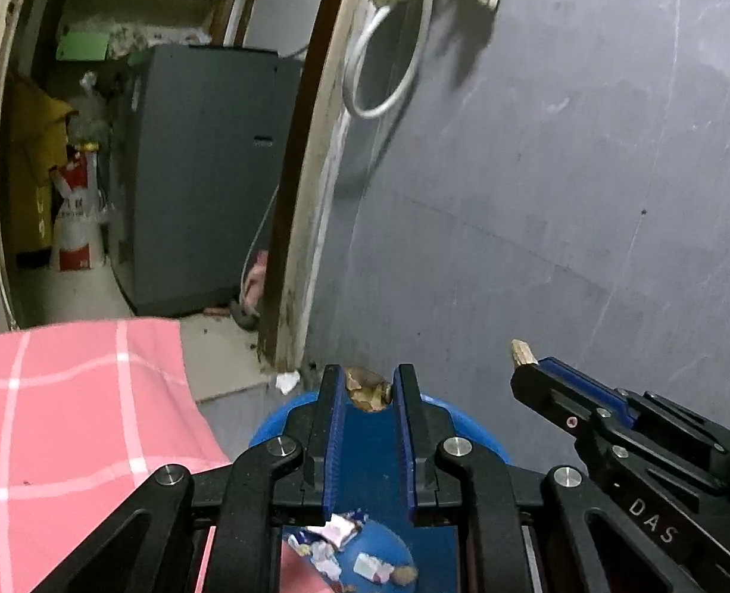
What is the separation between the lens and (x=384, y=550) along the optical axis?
46.3cm

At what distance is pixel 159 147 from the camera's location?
2.609 feet

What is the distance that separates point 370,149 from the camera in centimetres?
81.4

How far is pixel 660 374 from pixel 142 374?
673mm

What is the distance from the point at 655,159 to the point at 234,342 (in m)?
1.159

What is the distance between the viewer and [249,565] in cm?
4.6

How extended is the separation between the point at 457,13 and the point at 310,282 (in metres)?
0.726

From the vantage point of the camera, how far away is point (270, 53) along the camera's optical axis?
883mm

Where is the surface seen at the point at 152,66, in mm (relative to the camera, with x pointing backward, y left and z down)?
(-663, 534, -569)

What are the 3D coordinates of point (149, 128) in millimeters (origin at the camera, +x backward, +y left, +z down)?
(-747, 557, -427)

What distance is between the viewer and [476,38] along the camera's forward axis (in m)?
0.568

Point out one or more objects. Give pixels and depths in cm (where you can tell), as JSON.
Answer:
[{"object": "brown crumpled scrap", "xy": [367, 395], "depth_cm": 12.4}, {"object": "pink checked cloth", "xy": [6, 448]}]

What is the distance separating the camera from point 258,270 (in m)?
1.158

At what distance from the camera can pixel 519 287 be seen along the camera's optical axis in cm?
61.3

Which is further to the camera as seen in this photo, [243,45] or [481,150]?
[243,45]

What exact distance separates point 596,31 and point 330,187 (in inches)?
25.79

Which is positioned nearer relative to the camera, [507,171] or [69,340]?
[69,340]

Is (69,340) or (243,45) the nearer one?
(69,340)
